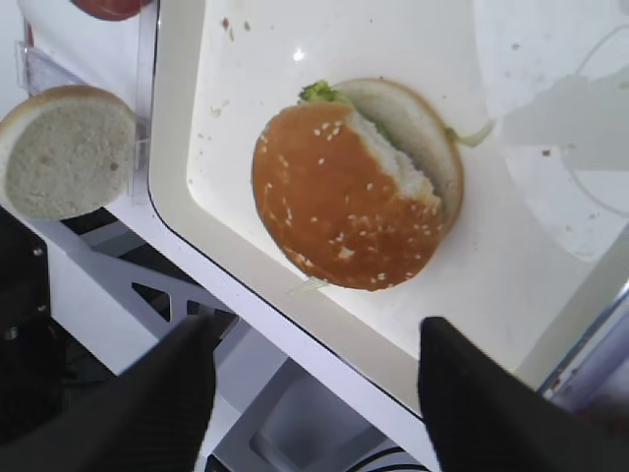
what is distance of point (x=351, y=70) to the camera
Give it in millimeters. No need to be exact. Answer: 228
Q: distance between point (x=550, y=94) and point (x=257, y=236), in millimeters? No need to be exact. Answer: 188
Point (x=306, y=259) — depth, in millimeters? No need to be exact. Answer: 213
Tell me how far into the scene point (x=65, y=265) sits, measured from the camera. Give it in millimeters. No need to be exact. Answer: 438
